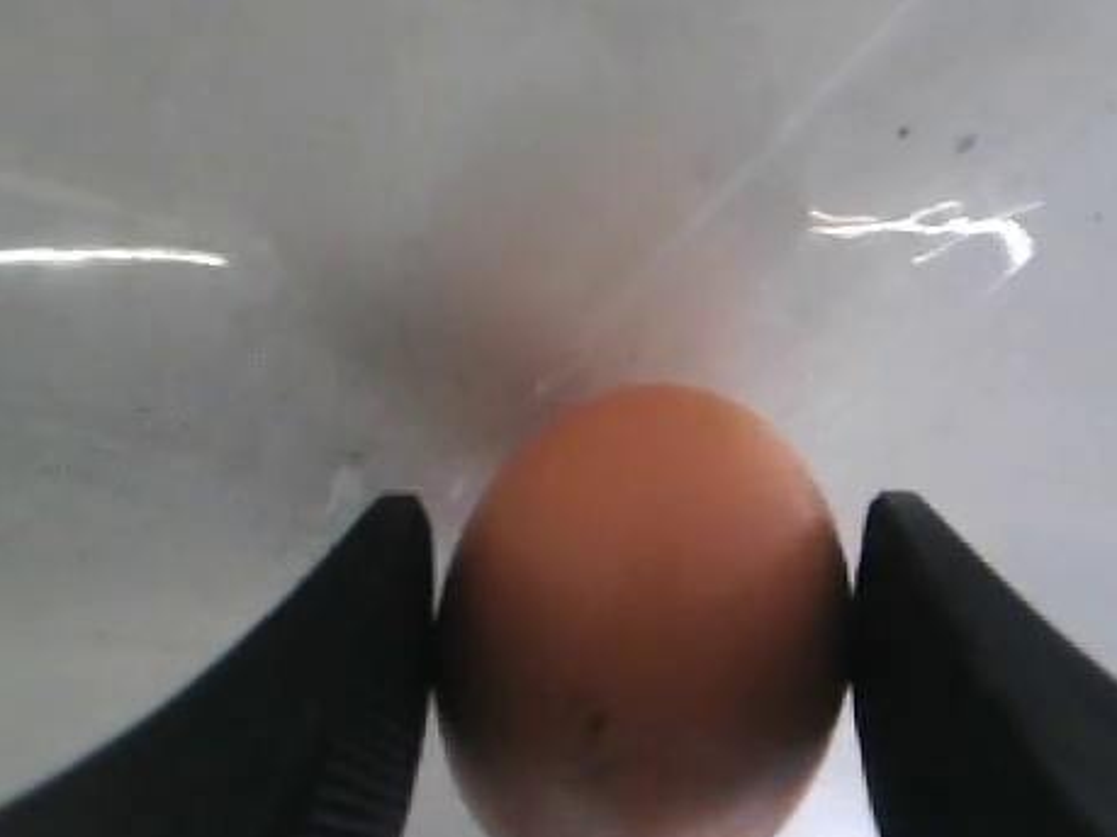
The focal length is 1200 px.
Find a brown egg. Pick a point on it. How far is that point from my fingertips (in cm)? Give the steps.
Where the fingertips would meet: at (647, 577), depth ≈ 12.0 cm
Brown egg: at (643, 607), depth ≈ 10.2 cm
Ahead = object depth - fingertip depth = 10.2 - 12.0 = -1.8 cm
Right of the fingertips ≈ 0.0 cm
Down from the fingertips ≈ -0.2 cm
Total distance = √(ahead² + right² + down²) = √((-1.8)² + 0.0² + (-0.2)²) = 1.8 cm
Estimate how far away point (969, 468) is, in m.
0.15
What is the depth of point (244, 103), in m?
0.10
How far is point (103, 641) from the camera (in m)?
0.14
